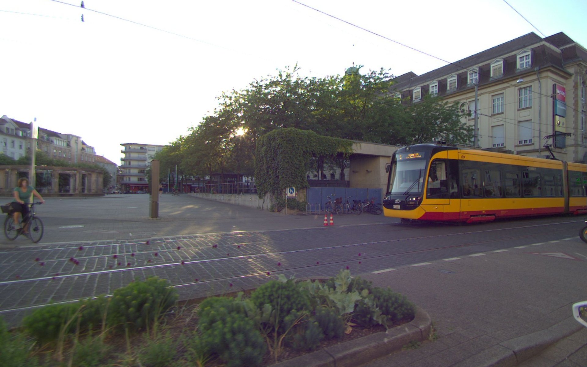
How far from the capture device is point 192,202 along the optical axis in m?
25.7

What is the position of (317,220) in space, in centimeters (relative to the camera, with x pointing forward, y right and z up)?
(1455, 104, -161)

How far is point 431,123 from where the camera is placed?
3566 centimetres

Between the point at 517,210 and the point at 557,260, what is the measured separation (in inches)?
417

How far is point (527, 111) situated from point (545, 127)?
313 cm

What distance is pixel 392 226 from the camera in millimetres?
12097

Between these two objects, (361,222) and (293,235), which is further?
(361,222)

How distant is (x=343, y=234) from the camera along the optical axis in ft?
32.4

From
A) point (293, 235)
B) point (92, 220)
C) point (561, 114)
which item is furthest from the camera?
point (561, 114)

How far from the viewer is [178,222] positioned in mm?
13107

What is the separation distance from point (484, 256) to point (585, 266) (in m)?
1.72

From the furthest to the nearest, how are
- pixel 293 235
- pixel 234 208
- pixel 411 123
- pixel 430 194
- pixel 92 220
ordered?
pixel 411 123, pixel 234 208, pixel 92 220, pixel 430 194, pixel 293 235

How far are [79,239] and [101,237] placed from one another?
0.56m

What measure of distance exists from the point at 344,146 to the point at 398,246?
1318 centimetres

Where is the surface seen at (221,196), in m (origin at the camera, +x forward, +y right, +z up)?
(29.01, -7.16, -1.04)

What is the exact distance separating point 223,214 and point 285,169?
14.5ft

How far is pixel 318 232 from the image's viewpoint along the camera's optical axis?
10.2m

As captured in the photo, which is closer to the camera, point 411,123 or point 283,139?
point 283,139

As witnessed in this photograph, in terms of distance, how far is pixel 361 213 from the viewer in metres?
18.5

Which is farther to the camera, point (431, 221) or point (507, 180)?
point (507, 180)

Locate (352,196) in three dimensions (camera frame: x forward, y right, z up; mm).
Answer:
(21080, 3979, -744)

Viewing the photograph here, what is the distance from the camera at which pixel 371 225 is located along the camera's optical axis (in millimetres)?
12284

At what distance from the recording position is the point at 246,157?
91.8 ft
